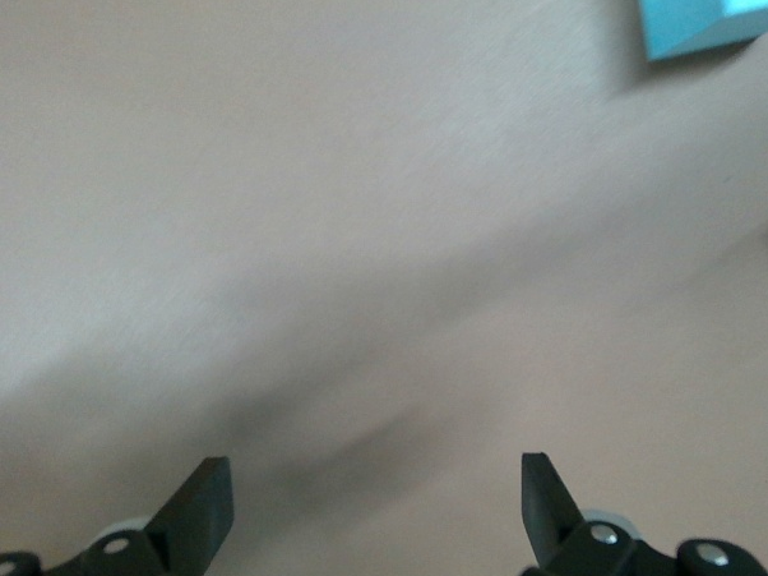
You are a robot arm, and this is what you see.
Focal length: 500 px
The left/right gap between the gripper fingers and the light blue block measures 14 cm to the right.
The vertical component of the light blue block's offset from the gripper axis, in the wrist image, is 17 cm up.
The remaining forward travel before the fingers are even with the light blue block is 7 cm.
